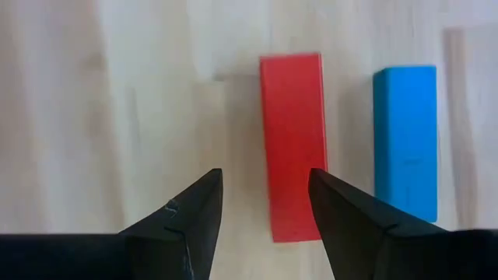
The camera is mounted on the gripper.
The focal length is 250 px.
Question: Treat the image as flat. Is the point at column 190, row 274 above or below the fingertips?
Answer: In the image, the point at column 190, row 274 is below the fingertips.

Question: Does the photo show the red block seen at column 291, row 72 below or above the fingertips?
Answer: In the photo, the red block seen at column 291, row 72 is above the fingertips.

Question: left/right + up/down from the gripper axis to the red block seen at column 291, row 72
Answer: The in-plane displacement from the gripper axis to the red block seen at column 291, row 72 amounts to 0.010 meters right and 0.043 meters up.

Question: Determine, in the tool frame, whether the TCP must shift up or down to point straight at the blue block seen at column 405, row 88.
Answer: In gripper coordinates, pointing straight at the blue block seen at column 405, row 88 requires the gripper to move up.

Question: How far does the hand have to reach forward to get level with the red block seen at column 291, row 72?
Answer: 0.023 meters from the fingertips.

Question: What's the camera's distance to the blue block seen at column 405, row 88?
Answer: 0.120 meters.

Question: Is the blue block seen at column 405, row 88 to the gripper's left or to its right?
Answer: Right, no doubt.

